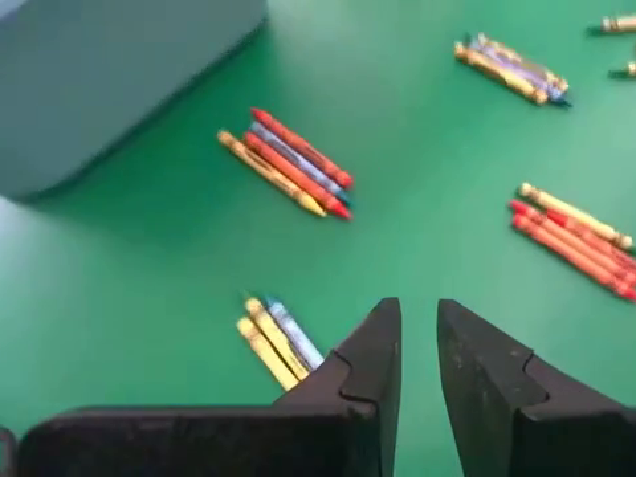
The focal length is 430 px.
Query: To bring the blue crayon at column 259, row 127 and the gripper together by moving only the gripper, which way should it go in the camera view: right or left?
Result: Left
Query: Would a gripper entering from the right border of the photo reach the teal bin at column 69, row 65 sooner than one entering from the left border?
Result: No
